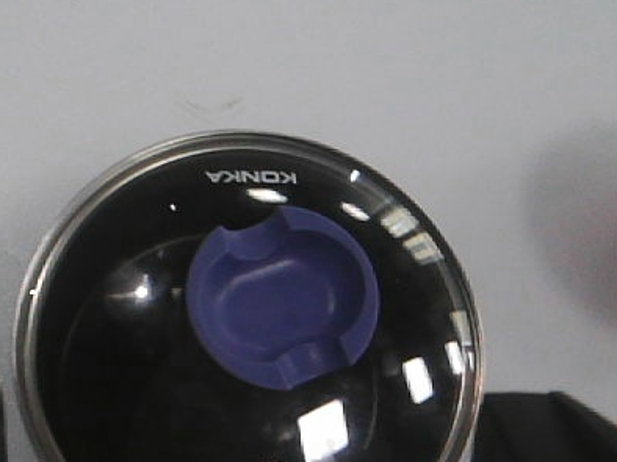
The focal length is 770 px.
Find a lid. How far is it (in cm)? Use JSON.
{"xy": [246, 370], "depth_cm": 23.0}
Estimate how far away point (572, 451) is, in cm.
9.1
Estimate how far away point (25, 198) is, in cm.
38.8
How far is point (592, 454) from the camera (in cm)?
9.0
